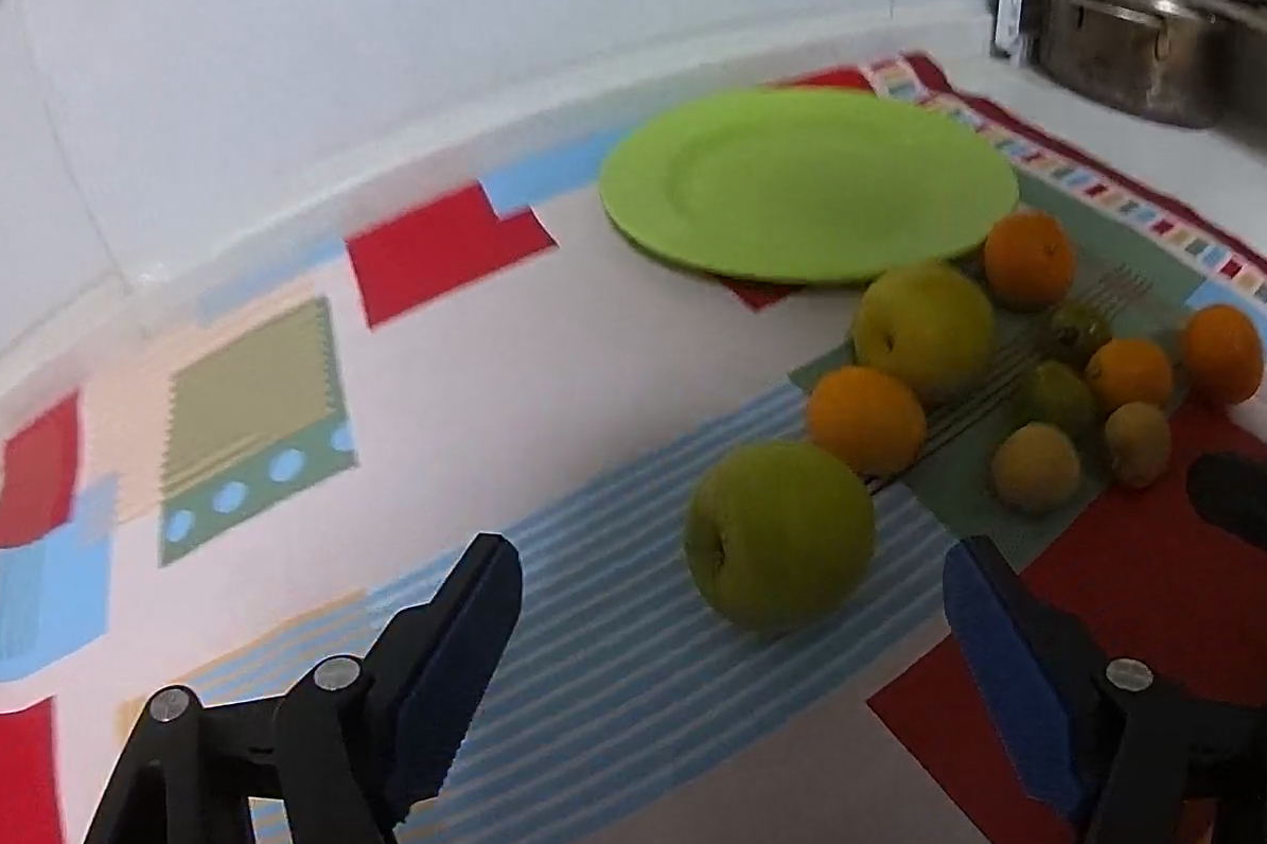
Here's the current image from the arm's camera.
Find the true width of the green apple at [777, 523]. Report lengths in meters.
0.047m
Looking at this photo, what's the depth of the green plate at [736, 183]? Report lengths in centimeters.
34.3cm
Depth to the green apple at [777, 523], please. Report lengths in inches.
5.7in
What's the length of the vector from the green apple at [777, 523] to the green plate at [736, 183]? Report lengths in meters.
0.240m
